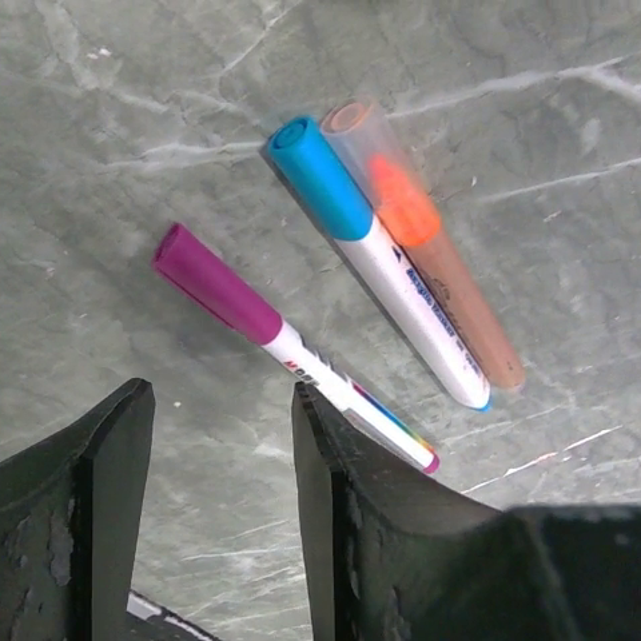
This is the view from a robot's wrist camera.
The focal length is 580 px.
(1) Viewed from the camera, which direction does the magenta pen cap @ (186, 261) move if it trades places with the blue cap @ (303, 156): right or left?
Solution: right
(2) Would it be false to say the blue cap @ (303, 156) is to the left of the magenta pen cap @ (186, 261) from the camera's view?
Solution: yes
